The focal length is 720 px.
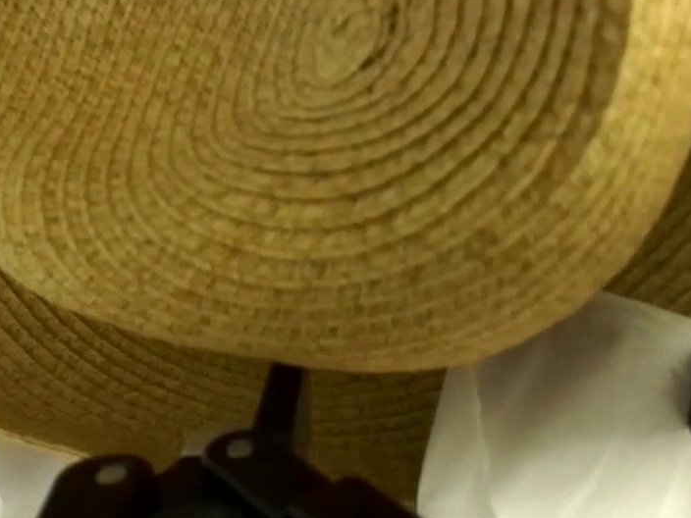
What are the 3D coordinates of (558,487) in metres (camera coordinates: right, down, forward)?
(0.044, 0.047, 0.146)

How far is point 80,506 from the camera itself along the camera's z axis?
0.101 metres

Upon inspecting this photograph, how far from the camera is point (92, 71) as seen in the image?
0.150m

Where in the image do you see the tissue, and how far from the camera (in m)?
(584, 425), 0.147 m

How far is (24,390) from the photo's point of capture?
199 millimetres

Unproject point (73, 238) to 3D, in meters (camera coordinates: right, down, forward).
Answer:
(-0.051, -0.004, 0.139)

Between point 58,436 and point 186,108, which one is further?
point 58,436

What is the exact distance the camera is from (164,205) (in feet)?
0.441

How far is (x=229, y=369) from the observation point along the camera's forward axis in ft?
0.646

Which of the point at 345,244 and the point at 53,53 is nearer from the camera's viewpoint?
the point at 345,244

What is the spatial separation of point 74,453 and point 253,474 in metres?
0.096

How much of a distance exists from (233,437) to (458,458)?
0.181 feet

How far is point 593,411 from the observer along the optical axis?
14.7 cm

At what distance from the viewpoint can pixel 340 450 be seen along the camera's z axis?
17.7cm

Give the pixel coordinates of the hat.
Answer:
(279,170)

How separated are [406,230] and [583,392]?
0.199 ft

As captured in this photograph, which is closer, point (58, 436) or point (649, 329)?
point (649, 329)

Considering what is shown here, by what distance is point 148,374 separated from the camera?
0.655 ft

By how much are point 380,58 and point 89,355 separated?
5.00 inches
